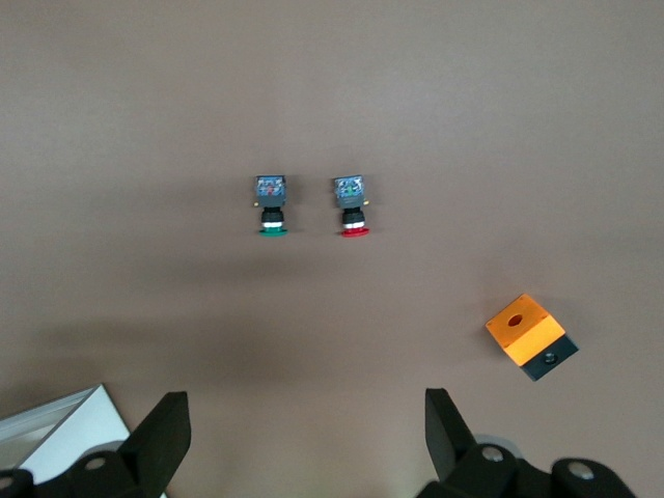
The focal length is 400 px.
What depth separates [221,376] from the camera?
621mm

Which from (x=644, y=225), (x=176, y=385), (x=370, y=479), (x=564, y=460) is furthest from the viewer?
(x=370, y=479)

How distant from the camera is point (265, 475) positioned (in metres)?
0.674

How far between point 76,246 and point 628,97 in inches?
29.93

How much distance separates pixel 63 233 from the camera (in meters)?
0.564

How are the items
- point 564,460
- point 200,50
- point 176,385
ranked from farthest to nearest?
point 176,385 > point 200,50 > point 564,460

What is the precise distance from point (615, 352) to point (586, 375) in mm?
53

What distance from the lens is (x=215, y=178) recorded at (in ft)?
1.762

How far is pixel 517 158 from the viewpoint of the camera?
20.41 inches

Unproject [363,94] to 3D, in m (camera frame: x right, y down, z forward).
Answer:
(0.037, -0.195, 0.503)

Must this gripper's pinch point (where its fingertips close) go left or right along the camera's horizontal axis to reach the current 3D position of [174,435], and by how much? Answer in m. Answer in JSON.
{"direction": "left", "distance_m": 0.044}

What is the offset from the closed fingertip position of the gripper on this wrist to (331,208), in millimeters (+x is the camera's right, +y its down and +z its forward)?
(7, -117, 380)

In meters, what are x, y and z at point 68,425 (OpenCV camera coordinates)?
(-0.361, 0.239, 0.541)

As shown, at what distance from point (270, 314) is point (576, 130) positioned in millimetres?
480

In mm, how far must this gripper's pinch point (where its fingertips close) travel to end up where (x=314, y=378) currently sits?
474

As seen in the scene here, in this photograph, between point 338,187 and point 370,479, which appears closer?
point 338,187

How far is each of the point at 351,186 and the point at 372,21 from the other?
19.8 cm

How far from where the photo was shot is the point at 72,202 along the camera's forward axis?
1.808 feet

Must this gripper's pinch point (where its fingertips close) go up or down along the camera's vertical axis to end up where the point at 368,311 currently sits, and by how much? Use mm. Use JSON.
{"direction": "down", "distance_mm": 29}

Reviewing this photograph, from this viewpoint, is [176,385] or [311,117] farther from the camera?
[176,385]

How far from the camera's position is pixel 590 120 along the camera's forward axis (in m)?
0.503

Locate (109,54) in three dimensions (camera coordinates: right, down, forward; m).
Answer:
(-0.282, -0.246, 0.497)

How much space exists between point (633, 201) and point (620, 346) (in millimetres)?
216

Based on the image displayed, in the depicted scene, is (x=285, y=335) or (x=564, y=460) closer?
(x=564, y=460)

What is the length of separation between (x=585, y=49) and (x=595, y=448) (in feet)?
1.957

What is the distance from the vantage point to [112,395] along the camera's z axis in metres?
0.635

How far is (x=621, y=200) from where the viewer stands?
529mm
